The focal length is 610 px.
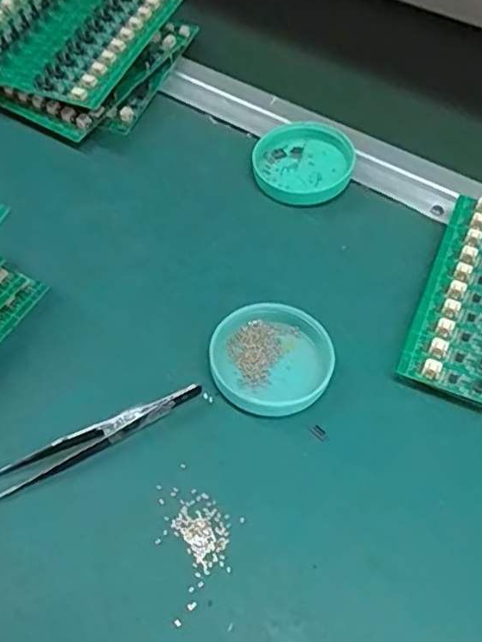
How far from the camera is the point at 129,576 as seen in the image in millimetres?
266

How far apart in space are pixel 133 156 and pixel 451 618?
0.347 meters

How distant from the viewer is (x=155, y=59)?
487 mm

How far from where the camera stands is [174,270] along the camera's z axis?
0.374m

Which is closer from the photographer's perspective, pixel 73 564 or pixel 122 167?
pixel 73 564

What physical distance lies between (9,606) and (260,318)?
19.2 centimetres

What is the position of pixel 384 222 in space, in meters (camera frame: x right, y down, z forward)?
(0.094, -0.064, 0.415)

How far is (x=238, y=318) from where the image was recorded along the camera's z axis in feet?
1.131

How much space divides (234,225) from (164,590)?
22.6 centimetres

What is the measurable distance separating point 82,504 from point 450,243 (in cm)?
25.9

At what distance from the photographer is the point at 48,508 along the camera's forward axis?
0.929 ft

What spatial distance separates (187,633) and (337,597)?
0.223ft

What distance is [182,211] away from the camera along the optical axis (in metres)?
0.400

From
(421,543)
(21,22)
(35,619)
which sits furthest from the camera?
(21,22)

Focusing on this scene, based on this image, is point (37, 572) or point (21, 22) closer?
point (37, 572)

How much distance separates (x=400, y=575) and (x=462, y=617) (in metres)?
0.030

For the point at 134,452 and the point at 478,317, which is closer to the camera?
the point at 134,452

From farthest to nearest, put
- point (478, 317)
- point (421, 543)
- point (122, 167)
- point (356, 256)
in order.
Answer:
1. point (122, 167)
2. point (356, 256)
3. point (478, 317)
4. point (421, 543)

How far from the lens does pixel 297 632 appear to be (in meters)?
0.259

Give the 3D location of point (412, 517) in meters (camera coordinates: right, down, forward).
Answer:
(0.082, 0.094, 0.295)

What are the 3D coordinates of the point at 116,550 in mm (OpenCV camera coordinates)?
(-57, 105, 273)

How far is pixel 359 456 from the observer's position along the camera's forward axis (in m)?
0.311

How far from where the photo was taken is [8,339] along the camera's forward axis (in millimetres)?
344
